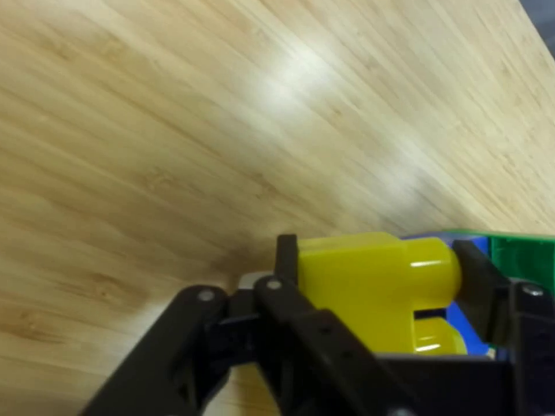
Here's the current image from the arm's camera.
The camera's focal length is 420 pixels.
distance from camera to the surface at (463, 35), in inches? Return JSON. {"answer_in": 9.0}
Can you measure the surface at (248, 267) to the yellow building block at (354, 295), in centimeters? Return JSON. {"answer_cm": 4.1}
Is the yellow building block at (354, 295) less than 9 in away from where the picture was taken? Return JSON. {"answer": true}
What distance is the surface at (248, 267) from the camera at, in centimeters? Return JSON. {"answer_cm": 15.9}
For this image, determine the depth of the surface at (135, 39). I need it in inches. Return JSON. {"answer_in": 5.2}
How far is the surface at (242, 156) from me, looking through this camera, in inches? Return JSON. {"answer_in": 6.1}
